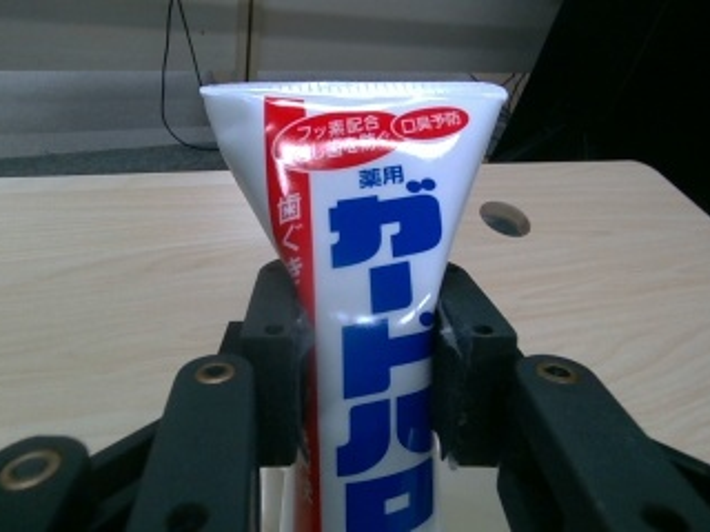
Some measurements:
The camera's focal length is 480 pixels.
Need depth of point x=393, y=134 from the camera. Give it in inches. 3.2 inches.
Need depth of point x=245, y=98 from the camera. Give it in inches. 3.0 inches.
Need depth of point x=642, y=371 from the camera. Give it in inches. 14.8 inches.
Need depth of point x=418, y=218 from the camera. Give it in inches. 3.3 inches.
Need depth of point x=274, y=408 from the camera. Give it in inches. 3.0 inches.
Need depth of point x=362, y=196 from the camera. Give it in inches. 3.2 inches.
